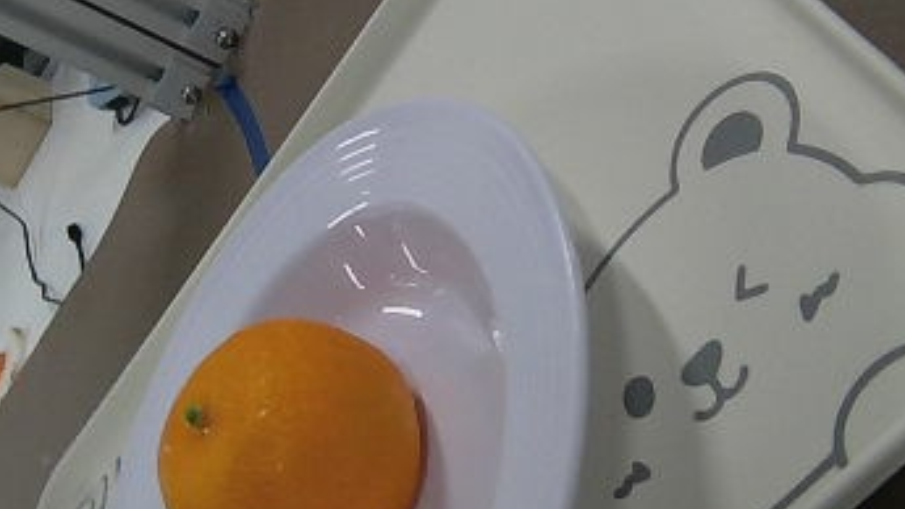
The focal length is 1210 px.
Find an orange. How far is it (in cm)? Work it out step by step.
Position in the image: (292, 439)
Edges: (170, 415), (416, 497)
Apparent span = sqrt((416 - 170)^2 + (497 - 415)^2) = 259 px
Actual span: about 7.0 cm
Distance from the camera = focal length * actual span / apparent span = 1210 * 7.0 / 259 = 32.7 cm
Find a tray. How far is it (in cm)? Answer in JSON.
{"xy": [804, 242], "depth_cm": 25.2}
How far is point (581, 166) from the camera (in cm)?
32.3
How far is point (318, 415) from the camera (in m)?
0.312
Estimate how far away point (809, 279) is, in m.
0.248
